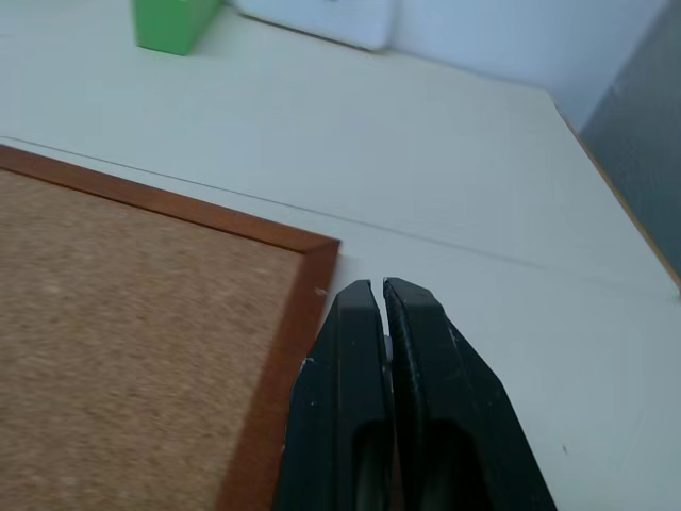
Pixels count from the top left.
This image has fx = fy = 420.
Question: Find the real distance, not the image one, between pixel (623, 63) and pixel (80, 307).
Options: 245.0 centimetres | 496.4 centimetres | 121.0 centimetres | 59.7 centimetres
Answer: 59.7 centimetres

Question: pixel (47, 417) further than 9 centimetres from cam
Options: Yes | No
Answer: Yes

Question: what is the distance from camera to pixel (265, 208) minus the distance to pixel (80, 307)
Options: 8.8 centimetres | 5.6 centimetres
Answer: 8.8 centimetres

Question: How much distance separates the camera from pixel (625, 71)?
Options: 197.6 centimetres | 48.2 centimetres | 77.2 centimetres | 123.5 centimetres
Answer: 48.2 centimetres

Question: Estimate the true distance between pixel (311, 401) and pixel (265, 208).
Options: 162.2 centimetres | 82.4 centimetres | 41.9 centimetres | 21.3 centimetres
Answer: 21.3 centimetres

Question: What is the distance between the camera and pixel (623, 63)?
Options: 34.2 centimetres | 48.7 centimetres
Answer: 48.7 centimetres

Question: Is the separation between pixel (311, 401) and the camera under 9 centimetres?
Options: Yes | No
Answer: Yes

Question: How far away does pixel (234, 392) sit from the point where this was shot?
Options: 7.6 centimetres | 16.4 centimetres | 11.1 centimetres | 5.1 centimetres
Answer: 16.4 centimetres

